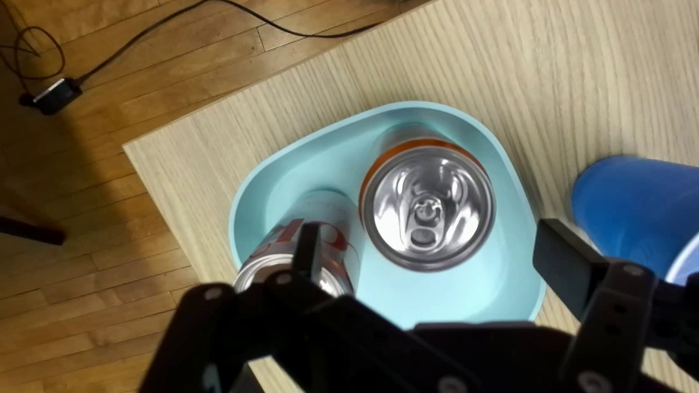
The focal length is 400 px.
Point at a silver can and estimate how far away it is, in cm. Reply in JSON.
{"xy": [426, 194], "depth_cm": 16.0}
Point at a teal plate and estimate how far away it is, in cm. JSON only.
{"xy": [489, 290], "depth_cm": 28.4}
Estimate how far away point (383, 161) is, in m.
0.16
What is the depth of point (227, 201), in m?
0.29
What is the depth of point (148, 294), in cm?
118.2
